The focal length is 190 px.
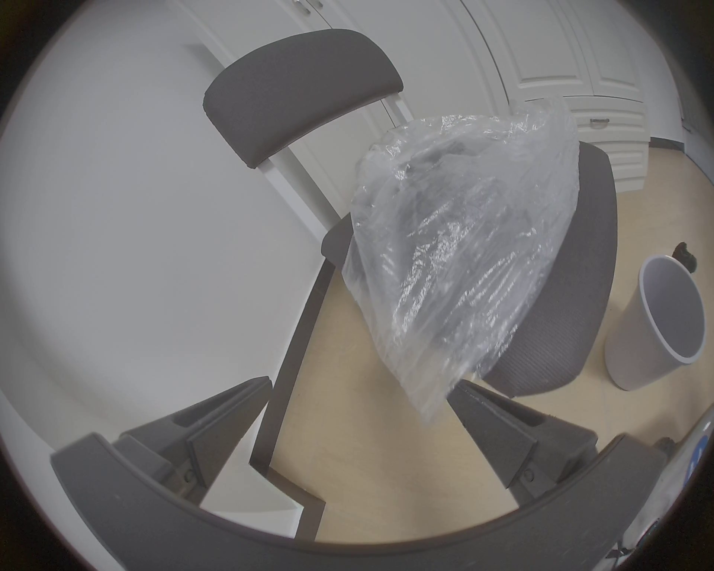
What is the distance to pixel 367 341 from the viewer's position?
2.250 ft

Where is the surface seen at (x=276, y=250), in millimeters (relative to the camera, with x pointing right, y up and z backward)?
(-350, 157, -794)

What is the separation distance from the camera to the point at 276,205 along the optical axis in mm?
823

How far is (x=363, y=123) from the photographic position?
0.543 metres

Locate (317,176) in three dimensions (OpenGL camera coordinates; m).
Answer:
(-0.166, 0.463, -0.731)

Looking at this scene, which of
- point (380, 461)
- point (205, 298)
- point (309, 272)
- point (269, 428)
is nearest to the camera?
point (380, 461)

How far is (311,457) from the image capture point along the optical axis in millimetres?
486

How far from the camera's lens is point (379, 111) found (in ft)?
1.643

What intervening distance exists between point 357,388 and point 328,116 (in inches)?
27.88

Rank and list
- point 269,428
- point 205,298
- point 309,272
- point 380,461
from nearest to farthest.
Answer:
1. point 380,461
2. point 205,298
3. point 269,428
4. point 309,272

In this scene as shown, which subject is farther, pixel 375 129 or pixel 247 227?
pixel 247 227

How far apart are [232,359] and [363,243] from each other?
64.3cm

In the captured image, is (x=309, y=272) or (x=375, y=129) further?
(x=309, y=272)

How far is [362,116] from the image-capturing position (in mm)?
523

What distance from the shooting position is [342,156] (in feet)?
2.146

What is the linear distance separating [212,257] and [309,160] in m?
0.526

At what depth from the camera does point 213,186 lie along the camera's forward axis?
1.873 ft

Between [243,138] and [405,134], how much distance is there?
0.799 ft

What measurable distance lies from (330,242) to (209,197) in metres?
0.603

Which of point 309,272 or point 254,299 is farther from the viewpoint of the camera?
point 309,272

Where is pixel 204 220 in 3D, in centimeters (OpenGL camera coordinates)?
(-52.5, 22.8, -53.8)

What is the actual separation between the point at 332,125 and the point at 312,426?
3.477ft

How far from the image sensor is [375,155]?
200 mm
